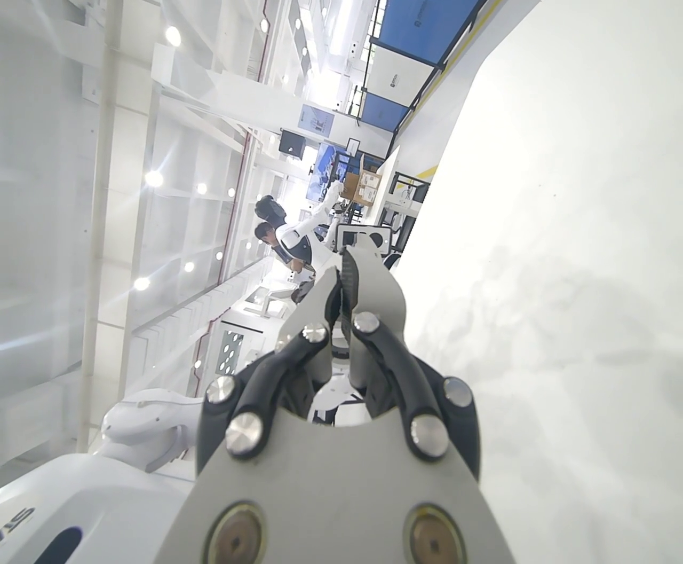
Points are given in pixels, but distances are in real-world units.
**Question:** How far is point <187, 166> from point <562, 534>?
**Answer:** Roughly 18.9 ft.

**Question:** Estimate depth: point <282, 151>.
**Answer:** Roughly 17.0 ft.

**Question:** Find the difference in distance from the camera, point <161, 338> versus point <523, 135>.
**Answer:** Roughly 14.6 ft.

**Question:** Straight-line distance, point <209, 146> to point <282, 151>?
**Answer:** Roughly 4.8 ft.

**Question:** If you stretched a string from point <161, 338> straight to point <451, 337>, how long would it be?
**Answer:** Roughly 19.7 ft.

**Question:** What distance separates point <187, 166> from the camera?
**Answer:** Roughly 14.8 ft.

